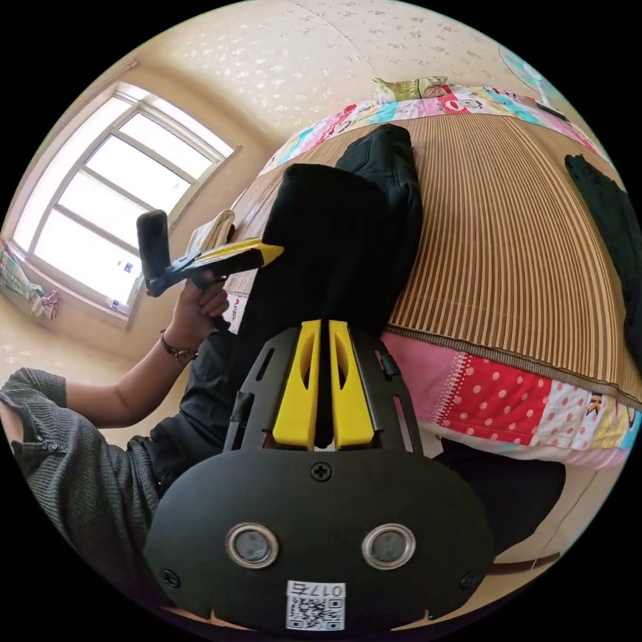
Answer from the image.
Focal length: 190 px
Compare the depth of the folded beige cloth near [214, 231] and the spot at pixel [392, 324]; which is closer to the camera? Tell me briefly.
The spot at pixel [392, 324], I think.
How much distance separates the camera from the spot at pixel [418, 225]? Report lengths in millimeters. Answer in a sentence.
It's 223 millimeters away.
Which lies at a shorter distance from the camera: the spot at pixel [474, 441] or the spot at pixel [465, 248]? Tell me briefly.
Going with the spot at pixel [474, 441].
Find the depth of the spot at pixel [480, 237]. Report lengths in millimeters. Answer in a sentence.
The depth is 183 millimeters.
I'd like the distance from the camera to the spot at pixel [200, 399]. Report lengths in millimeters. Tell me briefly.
418 millimeters, roughly.
